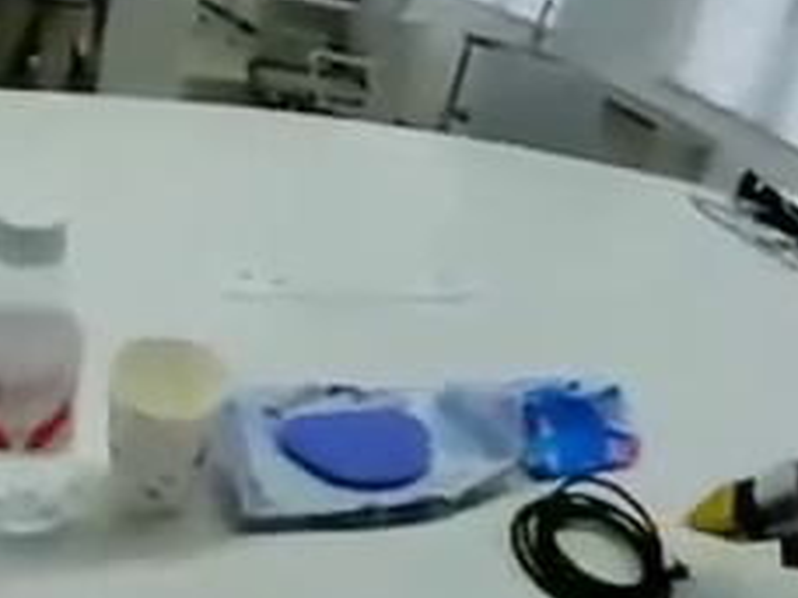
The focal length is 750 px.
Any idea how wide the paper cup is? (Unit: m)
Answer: 0.055
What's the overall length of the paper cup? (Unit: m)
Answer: 0.094
